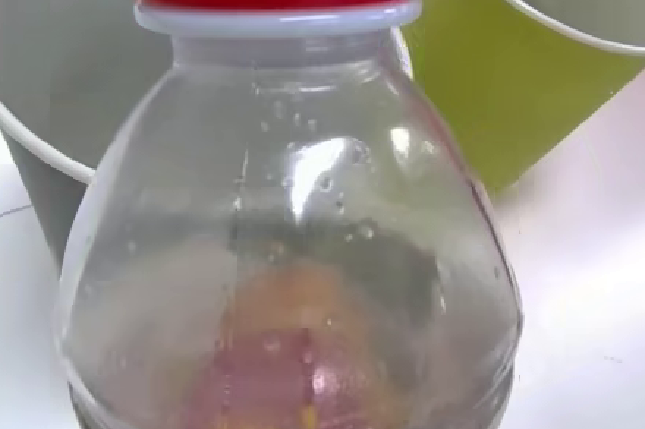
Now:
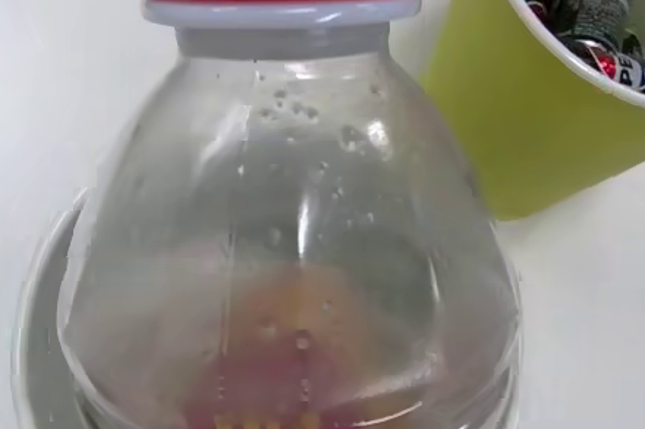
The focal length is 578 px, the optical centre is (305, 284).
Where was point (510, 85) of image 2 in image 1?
[434, 19]
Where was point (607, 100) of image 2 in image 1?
[503, 12]
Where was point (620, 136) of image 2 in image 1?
[513, 66]
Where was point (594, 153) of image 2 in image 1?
[494, 96]
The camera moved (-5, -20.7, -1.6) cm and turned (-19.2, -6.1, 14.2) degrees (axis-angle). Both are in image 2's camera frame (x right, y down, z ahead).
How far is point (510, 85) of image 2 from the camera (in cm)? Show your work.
Same point in image 1: (434, 19)
Lens distortion: small
Corrected for the turn = (434, 19) rotated by (19.2, 6.1, -14.2) degrees = (426, -326)
Parallax in y = -326 - 85 = -411 px
Pixels from centre = -326 - 284 = -610 px
Depth = (focal length · move down - pixels from centre · move ahead) / parallax = (578 · (-20.7) - (-610) · (-1.6)) / (-411) = (-11964.6 - 976) / (-411) = -12940.6 / (-411) = 31.5 cm
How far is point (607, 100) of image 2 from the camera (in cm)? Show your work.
Same point in image 1: (503, 12)
Lens distortion: small
Corrected for the turn = (503, 12) rotated by (19.2, 6.1, -14.2) degrees = (516, -373)
Parallax in y = -373 - 100 = -473 px
Pixels from centre = -373 - 284 = -657 px
Depth = (focal length · move down - pixels from centre · move ahead) / parallax = (578 · (-20.7) - (-657) · (-1.6)) / (-473) = (-11964.6 - 1051.2) / (-473) = -13015.8 / (-473) = 27.5 cm
